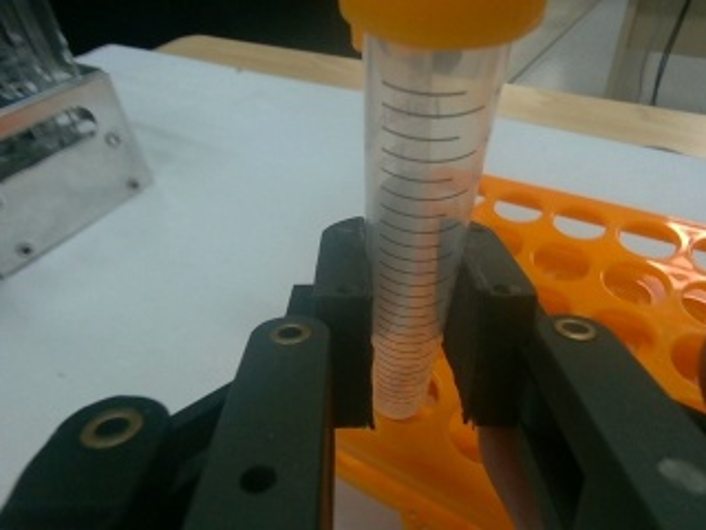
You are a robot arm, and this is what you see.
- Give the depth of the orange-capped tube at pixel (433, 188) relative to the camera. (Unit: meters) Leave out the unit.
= 0.061
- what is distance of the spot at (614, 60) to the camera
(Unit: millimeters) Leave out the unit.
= 1327
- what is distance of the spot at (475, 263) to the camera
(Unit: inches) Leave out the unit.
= 3.1
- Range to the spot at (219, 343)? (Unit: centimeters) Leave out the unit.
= 21.1
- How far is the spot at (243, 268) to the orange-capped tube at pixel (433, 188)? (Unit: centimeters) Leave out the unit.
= 19.6
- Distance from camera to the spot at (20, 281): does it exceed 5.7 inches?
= Yep.
